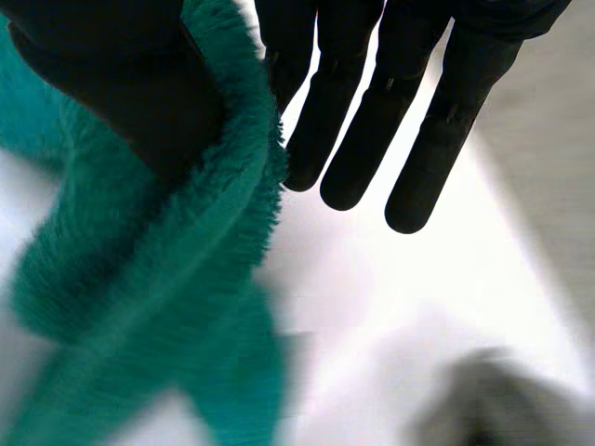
[INFO] pixel 491,307 → pixel 288,262 length (inches): 11
[INFO] pixel 380,208 → pixel 373,385 length (inches): 7
[INFO] pixel 384,257 → pixel 320,429 length (inches): 6
[INFO] pixel 528,384 observed depth (inches): 11
[INFO] depth reading for pixel 373,385 (inches): 11
[INFO] pixel 380,208 depth from viewpoint (inches): 15
[INFO] measured depth of pixel 320,429 (inches): 10
[INFO] pixel 491,307 distance to camera (inches): 16
